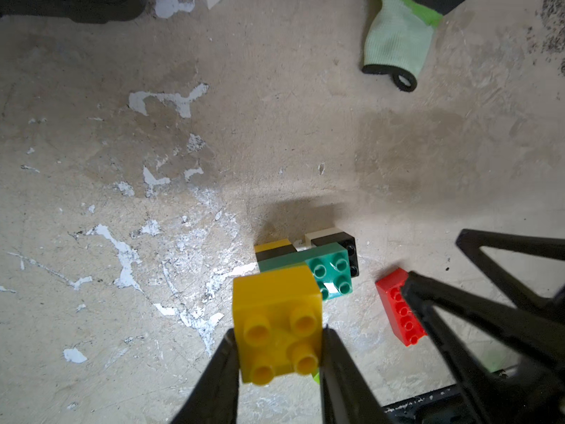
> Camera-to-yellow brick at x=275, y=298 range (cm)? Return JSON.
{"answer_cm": 8.5}
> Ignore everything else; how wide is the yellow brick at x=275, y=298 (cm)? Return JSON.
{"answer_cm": 3.1}
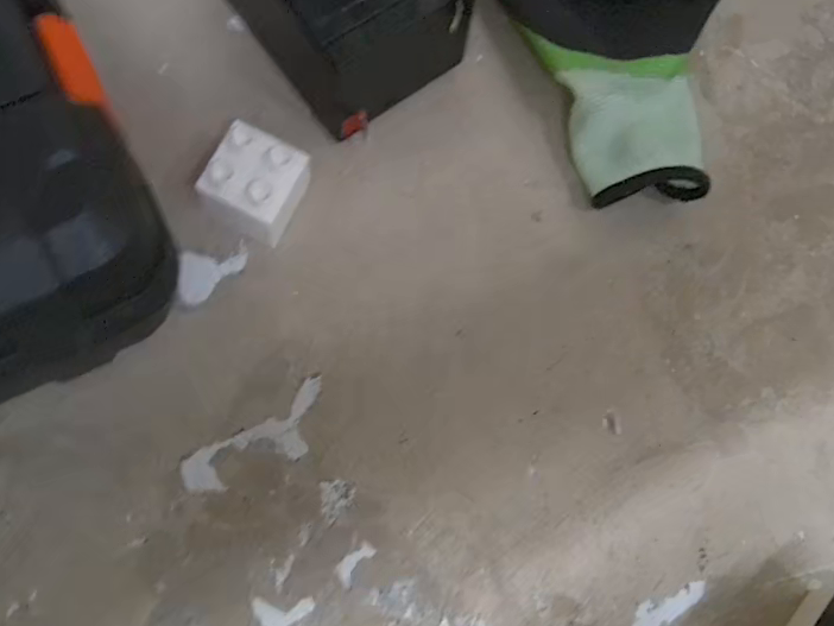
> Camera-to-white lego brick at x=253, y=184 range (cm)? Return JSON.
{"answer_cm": 29.7}
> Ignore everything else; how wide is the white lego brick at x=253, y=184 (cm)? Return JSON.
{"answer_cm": 3.5}
